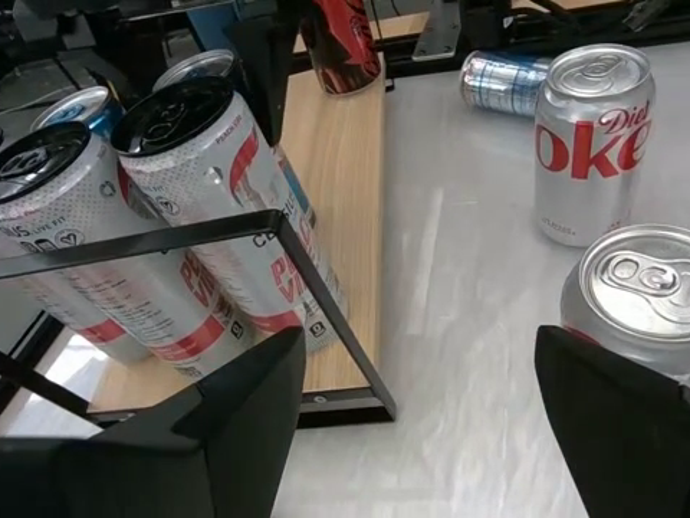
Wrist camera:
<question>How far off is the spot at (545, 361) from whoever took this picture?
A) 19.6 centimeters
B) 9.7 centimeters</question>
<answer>B</answer>
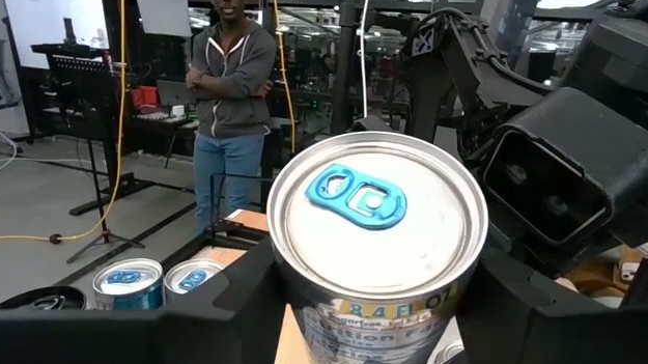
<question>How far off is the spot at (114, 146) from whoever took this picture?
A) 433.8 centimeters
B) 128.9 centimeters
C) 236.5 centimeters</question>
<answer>C</answer>
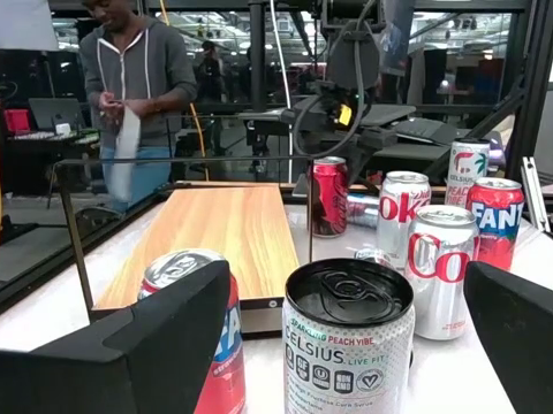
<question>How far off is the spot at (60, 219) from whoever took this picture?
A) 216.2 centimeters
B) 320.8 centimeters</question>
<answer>B</answer>
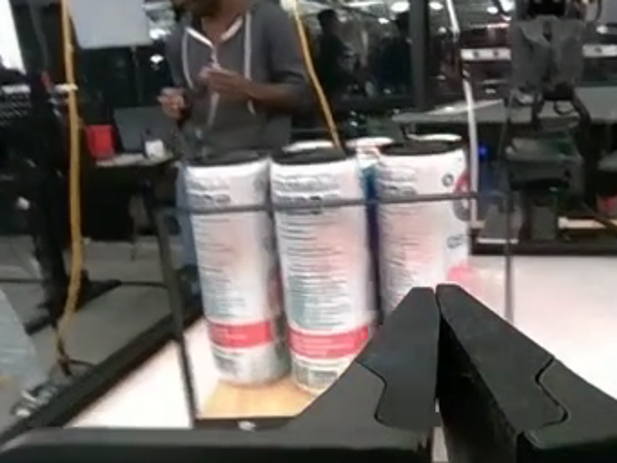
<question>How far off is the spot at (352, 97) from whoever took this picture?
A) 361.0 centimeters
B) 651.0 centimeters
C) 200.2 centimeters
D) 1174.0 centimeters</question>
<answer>A</answer>
